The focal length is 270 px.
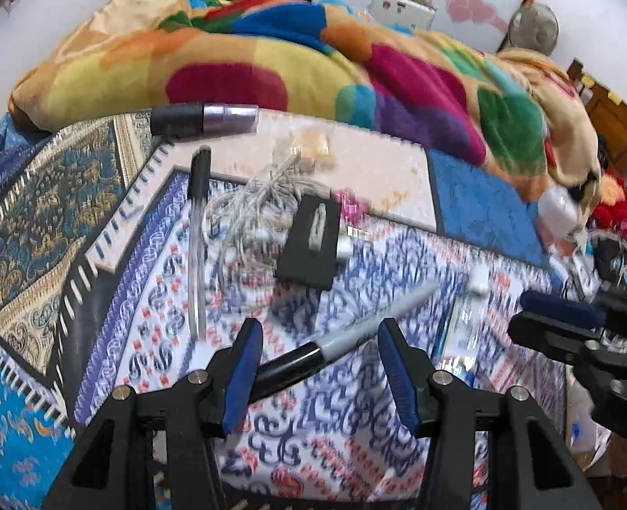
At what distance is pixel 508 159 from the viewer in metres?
0.282

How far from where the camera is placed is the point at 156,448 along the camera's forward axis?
8.4 centimetres

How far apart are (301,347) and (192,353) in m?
0.051

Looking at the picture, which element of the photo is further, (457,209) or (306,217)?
(457,209)

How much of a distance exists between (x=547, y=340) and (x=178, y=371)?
6.75 inches

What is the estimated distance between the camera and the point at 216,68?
221 mm

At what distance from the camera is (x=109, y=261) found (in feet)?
0.407

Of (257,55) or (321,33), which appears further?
(321,33)

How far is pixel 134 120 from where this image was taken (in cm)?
19.2

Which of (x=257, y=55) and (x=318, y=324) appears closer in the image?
(x=318, y=324)

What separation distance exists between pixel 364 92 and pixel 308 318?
9.86 inches

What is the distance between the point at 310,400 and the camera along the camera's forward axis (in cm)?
11.0

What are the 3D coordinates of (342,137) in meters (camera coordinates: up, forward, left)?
(0.097, 0.210, -0.023)

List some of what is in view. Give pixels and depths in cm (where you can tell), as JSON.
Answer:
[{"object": "patterned bedspread", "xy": [99, 246], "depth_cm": 12.7}, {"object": "grey Sharpie marker", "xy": [365, 326], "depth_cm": 12.7}, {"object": "black flat block", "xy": [312, 246], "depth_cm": 12.3}, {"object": "bright bunched blanket", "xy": [321, 60], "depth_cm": 25.1}, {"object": "clear pen", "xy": [196, 237]}, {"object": "clear wrapper", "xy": [312, 148]}]

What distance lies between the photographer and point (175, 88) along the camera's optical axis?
0.223m

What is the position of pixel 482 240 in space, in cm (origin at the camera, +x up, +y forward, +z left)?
(1.2, 18.3, -13.2)

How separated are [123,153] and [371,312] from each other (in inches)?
8.70

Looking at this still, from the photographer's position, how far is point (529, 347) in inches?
3.92
